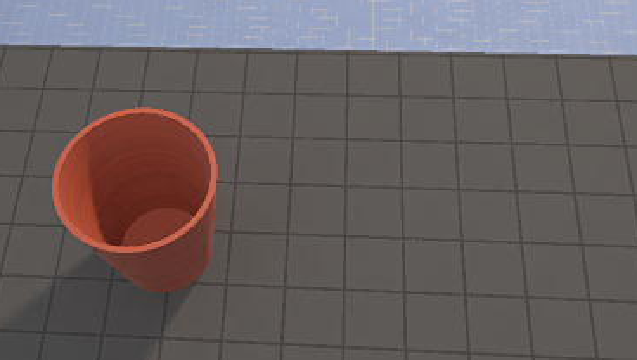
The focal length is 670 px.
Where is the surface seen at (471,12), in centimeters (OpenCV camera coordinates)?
(29.5, -32.1, 140.2)

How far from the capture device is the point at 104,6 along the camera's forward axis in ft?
4.58

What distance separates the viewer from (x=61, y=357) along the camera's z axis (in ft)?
1.20

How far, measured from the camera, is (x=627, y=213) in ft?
1.39

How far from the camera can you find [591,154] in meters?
0.45

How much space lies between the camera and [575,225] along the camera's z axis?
41.9 centimetres

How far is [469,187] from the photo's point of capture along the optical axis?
1.412 ft

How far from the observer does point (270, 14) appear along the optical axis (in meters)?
1.39

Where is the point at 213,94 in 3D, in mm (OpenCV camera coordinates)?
(-72, -57, 462)

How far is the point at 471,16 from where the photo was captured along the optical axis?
55.03 inches

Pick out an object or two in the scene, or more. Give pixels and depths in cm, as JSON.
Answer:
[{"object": "cup", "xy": [141, 196], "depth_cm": 39.7}]
